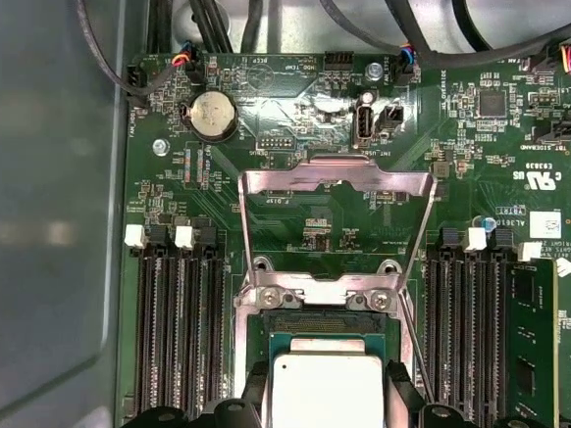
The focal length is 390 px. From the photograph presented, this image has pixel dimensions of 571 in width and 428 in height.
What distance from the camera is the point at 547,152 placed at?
6.63 inches

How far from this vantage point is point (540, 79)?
171 millimetres

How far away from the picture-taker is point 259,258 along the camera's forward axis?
169 millimetres

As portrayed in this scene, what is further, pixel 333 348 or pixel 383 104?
pixel 383 104

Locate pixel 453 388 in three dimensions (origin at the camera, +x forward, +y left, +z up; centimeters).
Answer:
(16.0, -7.0, -7.3)

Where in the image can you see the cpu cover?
(305, 176)

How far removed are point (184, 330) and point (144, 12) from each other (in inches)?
6.03

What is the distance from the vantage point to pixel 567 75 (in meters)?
0.170

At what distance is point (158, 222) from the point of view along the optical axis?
0.567ft

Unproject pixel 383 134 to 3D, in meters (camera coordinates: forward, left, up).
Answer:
(0.171, -0.043, 0.035)

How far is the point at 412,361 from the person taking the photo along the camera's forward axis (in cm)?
16.2

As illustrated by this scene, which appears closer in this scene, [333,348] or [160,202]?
[333,348]

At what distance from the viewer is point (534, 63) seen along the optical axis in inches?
6.64

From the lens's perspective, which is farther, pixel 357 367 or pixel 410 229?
pixel 410 229

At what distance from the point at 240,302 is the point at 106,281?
0.189 ft

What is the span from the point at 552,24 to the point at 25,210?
9.19 inches

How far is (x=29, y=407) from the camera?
11.7cm

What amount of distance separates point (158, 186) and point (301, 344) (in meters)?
0.092

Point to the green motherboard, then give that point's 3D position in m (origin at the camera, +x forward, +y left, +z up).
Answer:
(294,98), at (0.174, -0.004, 0.052)
